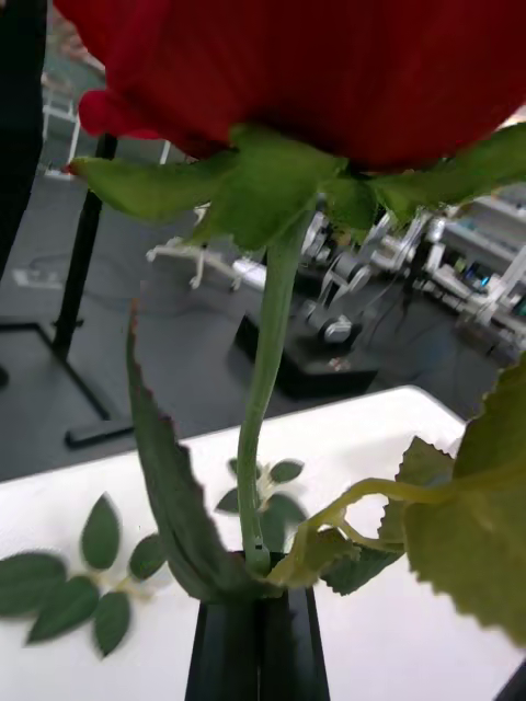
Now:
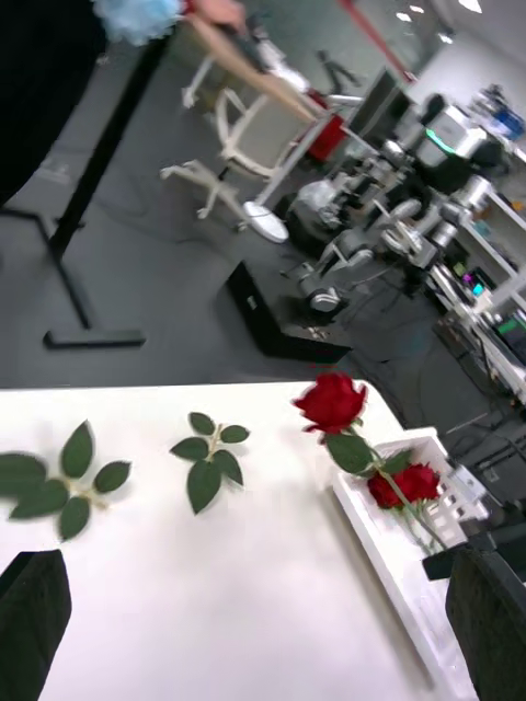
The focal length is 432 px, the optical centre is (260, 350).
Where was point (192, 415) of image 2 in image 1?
[231, 462]
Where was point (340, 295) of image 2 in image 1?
[350, 321]
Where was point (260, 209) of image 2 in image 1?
[249, 265]
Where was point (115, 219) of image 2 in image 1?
[112, 309]
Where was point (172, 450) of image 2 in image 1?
[218, 508]
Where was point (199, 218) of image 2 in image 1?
[193, 288]
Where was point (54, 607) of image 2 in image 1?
on the gripper
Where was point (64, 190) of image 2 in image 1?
[56, 294]
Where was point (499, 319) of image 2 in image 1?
[516, 300]
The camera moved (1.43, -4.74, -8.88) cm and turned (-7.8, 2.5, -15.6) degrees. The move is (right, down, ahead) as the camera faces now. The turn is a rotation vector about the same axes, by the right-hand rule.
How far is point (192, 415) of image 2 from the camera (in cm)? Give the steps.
Same point in image 1: (231, 462)
Lens distortion: small
With the camera's turn undone = (231, 462) rotated by (7.8, -2.5, 15.6) degrees = (192, 388)
Disparity in y = 388 - 415 = -27 px
Pixels from centre = 388 - 350 = 38 px
Depth = (focal length * move down - pixels from centre * move ahead) / disparity = (432 * (-4.74) - 38 * (-8.88)) / (-27) = (-2047.68 - (-337.44)) / (-27) = -1710.24 / (-27) = 63.3 cm
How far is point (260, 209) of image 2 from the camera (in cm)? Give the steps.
Same point in image 1: (249, 265)
Lens distortion: small
With the camera's turn undone = (249, 265) rotated by (7.8, -2.5, 15.6) degrees = (262, 200)
Disparity in y = 200 - 209 = -9 px, too small to triangulate
Depth by eye ~ 373.5 cm
